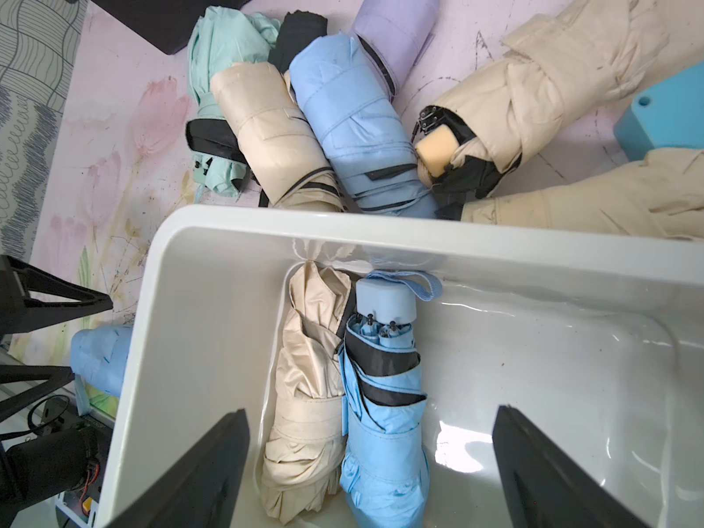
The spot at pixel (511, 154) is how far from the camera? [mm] About 189 mm.
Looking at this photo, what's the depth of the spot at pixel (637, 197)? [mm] About 155 mm.
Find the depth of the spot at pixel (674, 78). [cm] About 17.0 cm.
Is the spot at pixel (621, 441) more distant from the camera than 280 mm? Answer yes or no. No.
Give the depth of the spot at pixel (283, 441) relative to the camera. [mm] About 224 mm.
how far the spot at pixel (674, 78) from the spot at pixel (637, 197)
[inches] About 3.4 in.
